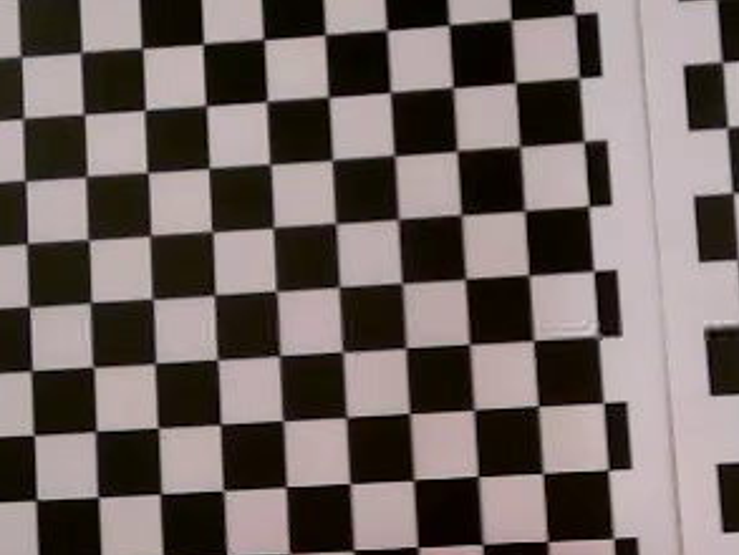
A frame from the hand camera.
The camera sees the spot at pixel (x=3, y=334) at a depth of 97 millimetres.
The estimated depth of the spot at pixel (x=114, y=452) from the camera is 95 millimetres.
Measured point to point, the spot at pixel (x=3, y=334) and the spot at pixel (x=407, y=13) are 53 millimetres apart.
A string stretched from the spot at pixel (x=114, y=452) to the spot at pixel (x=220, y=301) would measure 19 millimetres.
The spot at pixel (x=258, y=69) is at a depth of 90 millimetres.
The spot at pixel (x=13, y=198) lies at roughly 96 millimetres from the camera.
